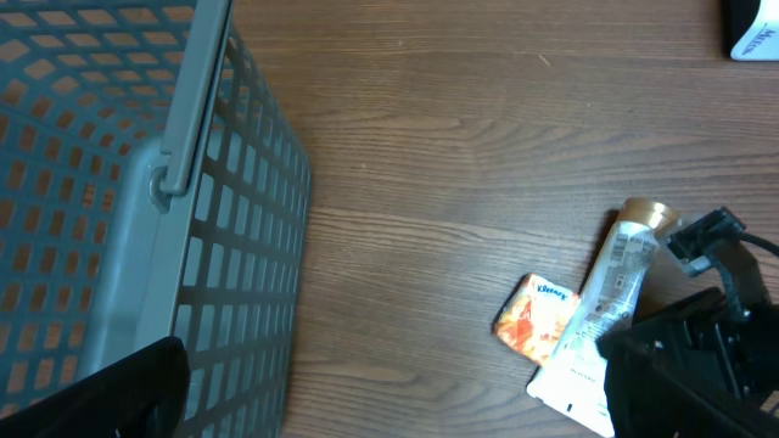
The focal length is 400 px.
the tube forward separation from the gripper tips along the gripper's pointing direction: 0.191m
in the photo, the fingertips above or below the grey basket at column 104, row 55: below
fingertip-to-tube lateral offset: right 0.163m
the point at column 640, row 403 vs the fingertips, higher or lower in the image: lower
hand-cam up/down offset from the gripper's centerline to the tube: down 0.225m
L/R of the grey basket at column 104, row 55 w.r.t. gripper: left
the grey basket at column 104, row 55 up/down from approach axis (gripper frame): up 0.051m
